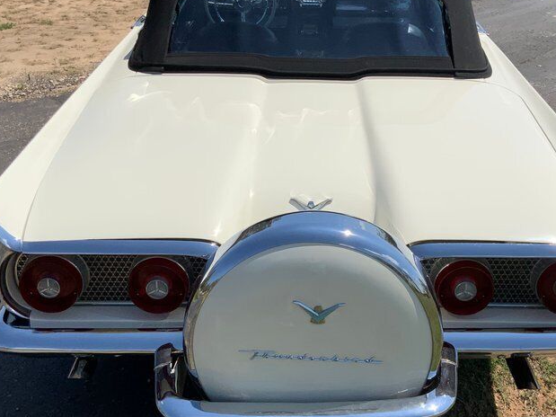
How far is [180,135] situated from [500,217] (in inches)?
50.5

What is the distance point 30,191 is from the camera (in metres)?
2.49

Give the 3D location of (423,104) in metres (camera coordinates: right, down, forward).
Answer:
(0.64, -0.46, 2.96)

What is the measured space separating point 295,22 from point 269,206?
1564 mm

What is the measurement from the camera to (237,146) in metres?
2.66

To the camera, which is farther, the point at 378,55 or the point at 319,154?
the point at 378,55

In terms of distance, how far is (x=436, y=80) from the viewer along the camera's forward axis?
10.6 ft

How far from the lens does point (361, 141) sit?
8.76 ft

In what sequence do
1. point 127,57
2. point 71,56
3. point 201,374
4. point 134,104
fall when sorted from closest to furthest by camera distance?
point 201,374 → point 134,104 → point 127,57 → point 71,56

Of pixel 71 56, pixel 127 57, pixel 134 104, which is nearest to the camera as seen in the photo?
pixel 134 104

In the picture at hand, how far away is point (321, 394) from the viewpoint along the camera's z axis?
2.13 meters

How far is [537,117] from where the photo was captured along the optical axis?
117 inches

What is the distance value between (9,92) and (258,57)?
14.4 feet

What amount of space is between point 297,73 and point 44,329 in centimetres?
161

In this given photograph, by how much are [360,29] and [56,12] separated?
8.43m

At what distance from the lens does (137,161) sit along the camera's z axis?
8.53 ft

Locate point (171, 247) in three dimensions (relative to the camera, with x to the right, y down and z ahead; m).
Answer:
(-0.34, 0.12, 2.26)

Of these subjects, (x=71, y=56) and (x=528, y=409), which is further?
(x=71, y=56)

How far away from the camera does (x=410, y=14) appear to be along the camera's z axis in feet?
11.3

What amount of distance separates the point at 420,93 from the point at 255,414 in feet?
5.50

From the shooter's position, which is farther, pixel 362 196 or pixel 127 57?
pixel 127 57

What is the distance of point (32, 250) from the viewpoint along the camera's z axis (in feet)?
7.43

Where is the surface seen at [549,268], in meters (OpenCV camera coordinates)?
(0.92, 0.20, 2.27)
